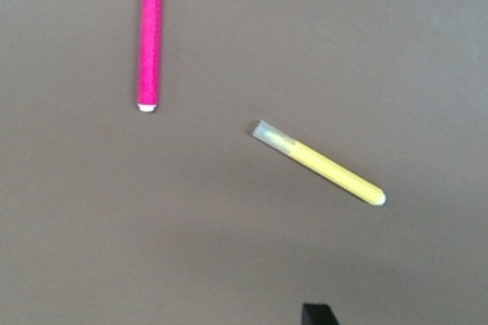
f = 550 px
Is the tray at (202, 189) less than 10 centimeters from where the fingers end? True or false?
No tray in this image.
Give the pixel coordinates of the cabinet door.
No cabinet door visible.
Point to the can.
Can not found.
